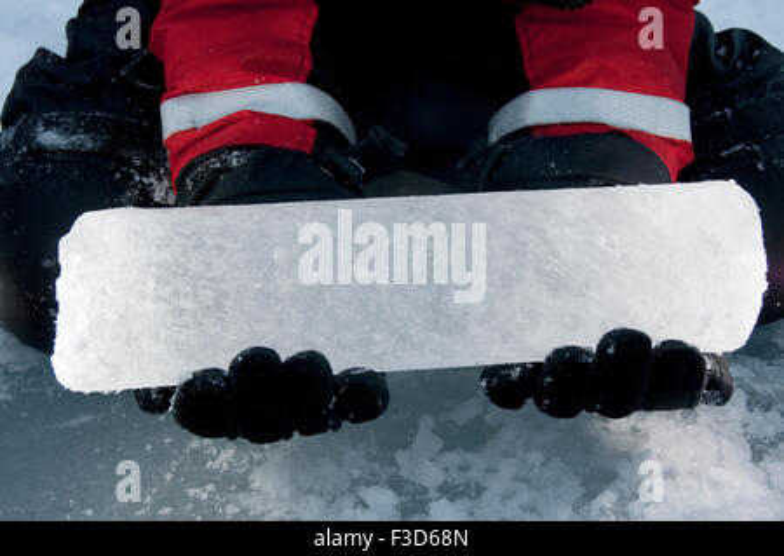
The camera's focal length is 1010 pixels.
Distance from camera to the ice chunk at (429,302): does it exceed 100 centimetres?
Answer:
No.
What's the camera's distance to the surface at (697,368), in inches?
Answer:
Around 20.1 inches.
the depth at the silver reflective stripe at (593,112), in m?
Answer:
Around 0.579 metres.
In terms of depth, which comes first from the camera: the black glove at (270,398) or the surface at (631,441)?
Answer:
The black glove at (270,398).
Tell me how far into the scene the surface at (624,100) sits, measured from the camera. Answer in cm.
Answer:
Around 58.5 centimetres.
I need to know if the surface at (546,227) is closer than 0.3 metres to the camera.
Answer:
No.
